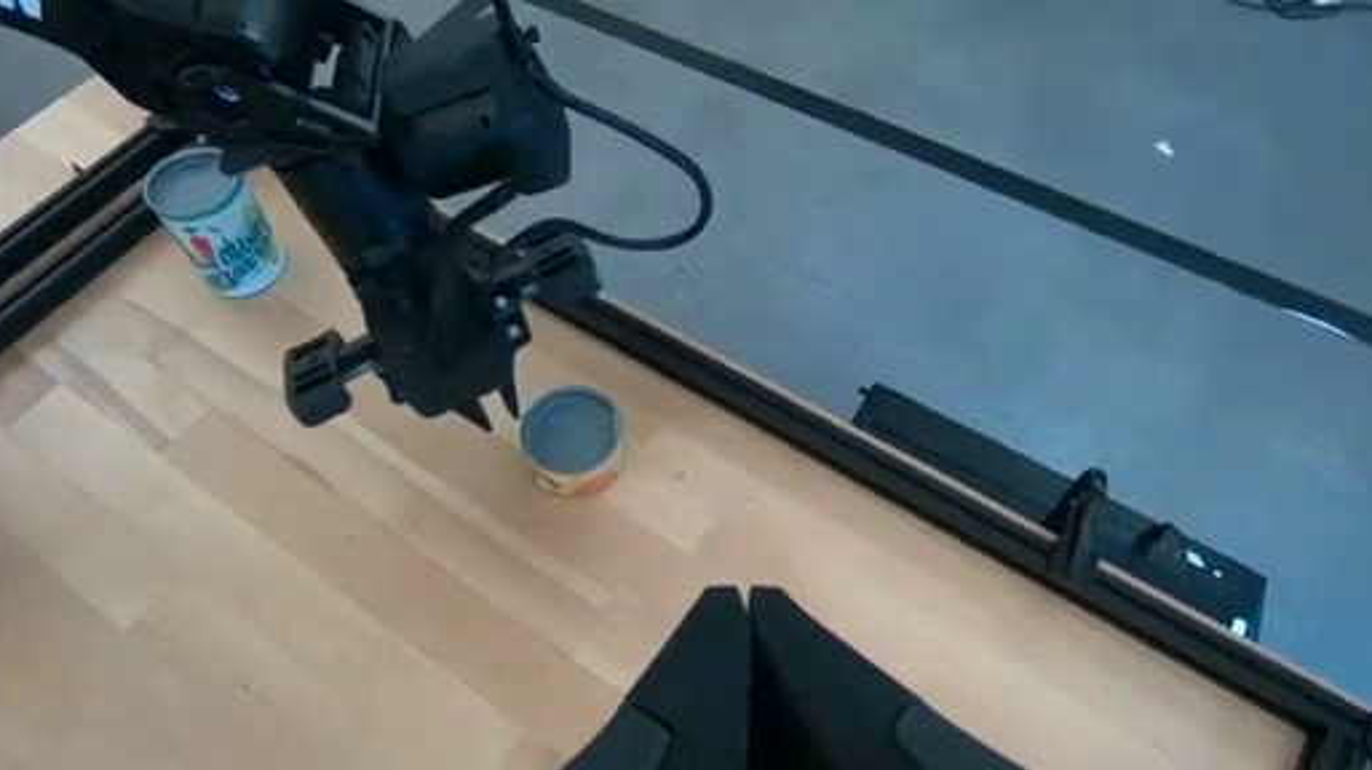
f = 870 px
[request] What's the minimum gripper opening that fits around the can @ (207, 204)? I need it in cm. Just the number.
[reply] 6.1
